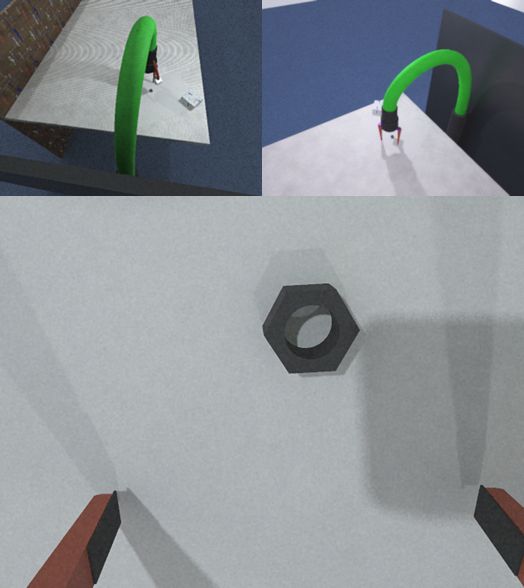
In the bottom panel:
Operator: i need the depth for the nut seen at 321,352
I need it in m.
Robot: Depth: 0.093 m.
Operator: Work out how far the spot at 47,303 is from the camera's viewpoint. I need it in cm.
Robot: Roughly 9.3 cm.
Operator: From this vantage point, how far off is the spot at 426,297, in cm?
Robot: Its depth is about 9.5 cm.
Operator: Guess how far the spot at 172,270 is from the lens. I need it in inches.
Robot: It's 3.6 in away.
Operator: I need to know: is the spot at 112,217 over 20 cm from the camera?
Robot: No
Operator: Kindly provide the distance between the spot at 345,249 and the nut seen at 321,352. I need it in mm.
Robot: It's about 21 mm.
